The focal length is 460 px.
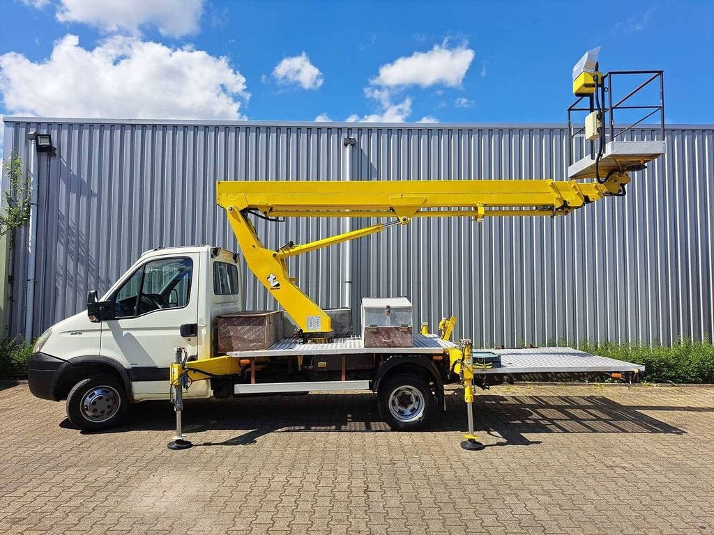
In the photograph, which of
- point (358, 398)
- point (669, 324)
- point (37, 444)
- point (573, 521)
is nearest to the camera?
point (573, 521)

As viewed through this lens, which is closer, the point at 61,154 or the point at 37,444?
the point at 37,444

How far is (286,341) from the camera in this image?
684cm

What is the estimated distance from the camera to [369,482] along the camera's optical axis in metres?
4.49

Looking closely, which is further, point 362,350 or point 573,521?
point 362,350

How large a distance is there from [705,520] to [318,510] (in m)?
3.16

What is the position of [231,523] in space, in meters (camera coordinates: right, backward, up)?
(-1.01, -3.70, -2.05)

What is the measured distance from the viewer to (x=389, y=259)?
33.9ft

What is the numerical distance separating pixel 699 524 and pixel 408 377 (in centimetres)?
317

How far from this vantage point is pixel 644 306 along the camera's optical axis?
34.1 feet

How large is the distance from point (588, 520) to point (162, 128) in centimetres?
1057

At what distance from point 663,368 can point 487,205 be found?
5.68m

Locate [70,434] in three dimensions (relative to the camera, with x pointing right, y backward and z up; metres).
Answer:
(-3.78, -6.09, -2.20)

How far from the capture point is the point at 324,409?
7273 millimetres

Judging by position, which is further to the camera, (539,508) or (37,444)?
(37,444)

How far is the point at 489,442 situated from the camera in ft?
18.5

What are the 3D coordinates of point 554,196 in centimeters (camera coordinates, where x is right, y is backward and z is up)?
(278, -649, 100)

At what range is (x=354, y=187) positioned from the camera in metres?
6.65

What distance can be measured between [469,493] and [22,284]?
34.3 feet

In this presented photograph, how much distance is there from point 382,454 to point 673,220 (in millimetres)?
9334

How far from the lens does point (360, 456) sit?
5180mm

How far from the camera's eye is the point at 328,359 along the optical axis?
243 inches

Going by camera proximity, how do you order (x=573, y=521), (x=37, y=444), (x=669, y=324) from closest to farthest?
(x=573, y=521) < (x=37, y=444) < (x=669, y=324)
